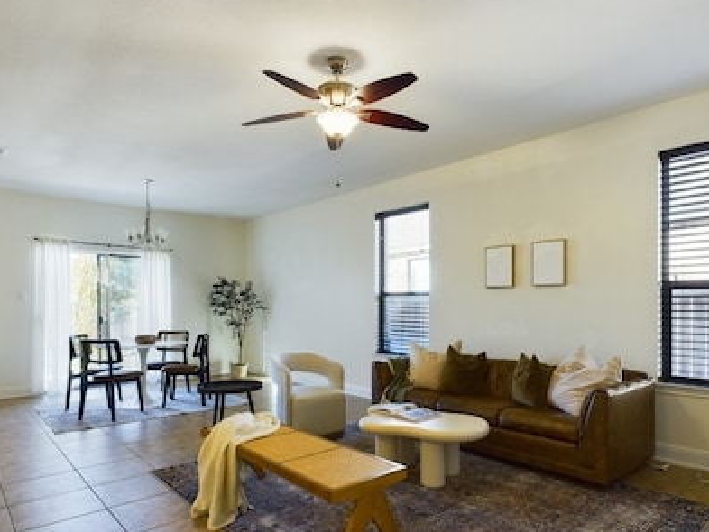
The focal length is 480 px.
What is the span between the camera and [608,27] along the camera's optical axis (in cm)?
278

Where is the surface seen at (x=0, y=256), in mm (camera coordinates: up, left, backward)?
(98, 4767, -6496)

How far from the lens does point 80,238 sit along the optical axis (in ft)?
23.5

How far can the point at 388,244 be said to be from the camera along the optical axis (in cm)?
628

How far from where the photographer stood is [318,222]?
7.33 m

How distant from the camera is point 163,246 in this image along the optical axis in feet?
25.9

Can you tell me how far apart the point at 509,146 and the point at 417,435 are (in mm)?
3115

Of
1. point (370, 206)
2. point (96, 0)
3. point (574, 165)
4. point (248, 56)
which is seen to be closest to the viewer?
point (96, 0)

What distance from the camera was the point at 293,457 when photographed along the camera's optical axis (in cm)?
253

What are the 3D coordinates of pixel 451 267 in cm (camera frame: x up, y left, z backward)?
(-4, -110, -540)

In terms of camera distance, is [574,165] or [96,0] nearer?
[96,0]

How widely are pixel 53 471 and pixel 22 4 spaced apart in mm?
3150

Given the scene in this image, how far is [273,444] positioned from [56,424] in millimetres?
3440

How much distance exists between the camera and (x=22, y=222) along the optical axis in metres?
6.69

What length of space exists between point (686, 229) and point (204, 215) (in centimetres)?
703

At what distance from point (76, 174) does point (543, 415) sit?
18.6 feet

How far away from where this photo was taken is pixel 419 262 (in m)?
5.86

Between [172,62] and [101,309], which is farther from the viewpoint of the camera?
[101,309]

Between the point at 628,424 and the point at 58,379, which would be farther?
the point at 58,379

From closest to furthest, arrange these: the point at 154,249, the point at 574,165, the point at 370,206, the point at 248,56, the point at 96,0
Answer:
the point at 96,0 → the point at 248,56 → the point at 574,165 → the point at 370,206 → the point at 154,249

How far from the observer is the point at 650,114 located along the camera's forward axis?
155 inches

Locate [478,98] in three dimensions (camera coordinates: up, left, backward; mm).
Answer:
(1255, -944, -3716)

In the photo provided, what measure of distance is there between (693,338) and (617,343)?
53cm
